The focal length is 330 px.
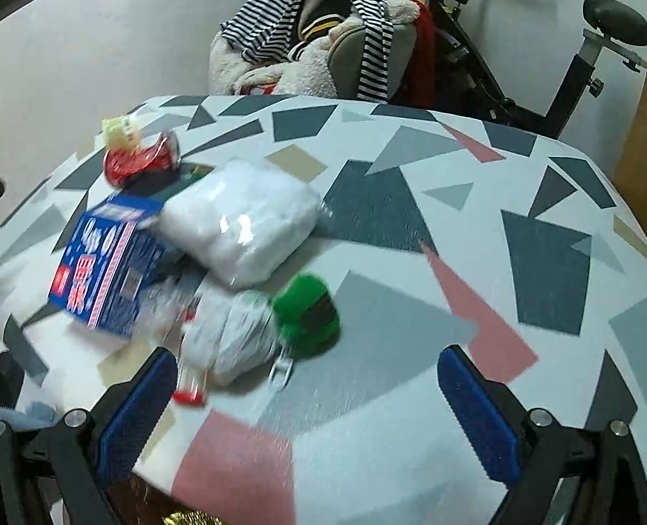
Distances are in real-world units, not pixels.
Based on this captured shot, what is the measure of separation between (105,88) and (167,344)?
1.13 meters

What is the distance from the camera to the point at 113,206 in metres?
0.23

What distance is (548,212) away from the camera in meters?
0.30

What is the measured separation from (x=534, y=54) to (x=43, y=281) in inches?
56.88

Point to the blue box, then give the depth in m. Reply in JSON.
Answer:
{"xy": [107, 265], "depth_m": 0.198}

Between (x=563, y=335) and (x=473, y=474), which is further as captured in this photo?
(x=563, y=335)

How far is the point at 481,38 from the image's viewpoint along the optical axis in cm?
98.2

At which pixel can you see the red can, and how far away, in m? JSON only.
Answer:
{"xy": [142, 159], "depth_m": 0.339}

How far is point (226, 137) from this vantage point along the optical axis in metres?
0.44

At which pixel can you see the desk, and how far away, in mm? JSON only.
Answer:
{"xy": [413, 461], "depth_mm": 155}

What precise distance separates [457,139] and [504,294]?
27.6cm

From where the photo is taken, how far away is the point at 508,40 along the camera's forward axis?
872 mm

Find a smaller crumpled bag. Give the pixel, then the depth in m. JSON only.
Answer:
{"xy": [234, 339], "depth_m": 0.176}

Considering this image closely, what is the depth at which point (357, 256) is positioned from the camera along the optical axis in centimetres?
26.5

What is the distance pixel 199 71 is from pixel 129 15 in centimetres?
36.6

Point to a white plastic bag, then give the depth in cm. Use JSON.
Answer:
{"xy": [244, 224], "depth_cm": 22.4}

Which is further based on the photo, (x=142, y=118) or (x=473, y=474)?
(x=142, y=118)

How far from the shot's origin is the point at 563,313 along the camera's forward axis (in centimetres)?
21.1

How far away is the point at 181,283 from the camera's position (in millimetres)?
253

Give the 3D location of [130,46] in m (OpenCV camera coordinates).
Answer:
(-0.657, -0.750, 0.787)

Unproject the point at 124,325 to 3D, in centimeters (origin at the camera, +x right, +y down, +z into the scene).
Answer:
(-15.1, 4.9, 21.1)

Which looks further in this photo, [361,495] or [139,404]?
[361,495]
